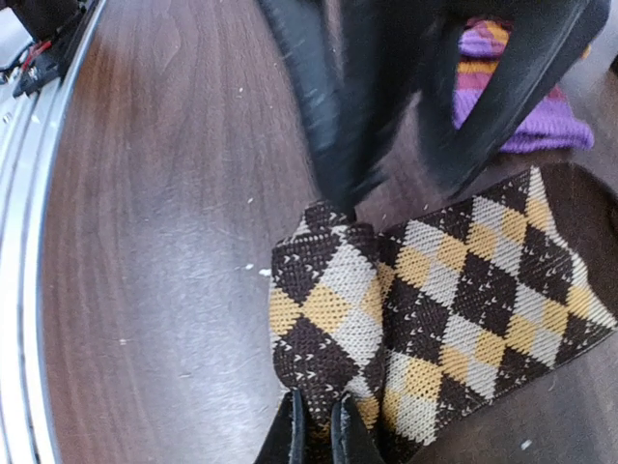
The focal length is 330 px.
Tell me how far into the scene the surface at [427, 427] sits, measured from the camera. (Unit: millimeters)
85 mm
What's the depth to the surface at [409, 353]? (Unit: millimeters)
96 mm
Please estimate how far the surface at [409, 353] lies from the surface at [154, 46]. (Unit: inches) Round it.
10 in
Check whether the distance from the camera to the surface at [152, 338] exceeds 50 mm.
yes
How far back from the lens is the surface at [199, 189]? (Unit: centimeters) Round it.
14 cm
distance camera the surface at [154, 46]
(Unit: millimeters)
196 mm
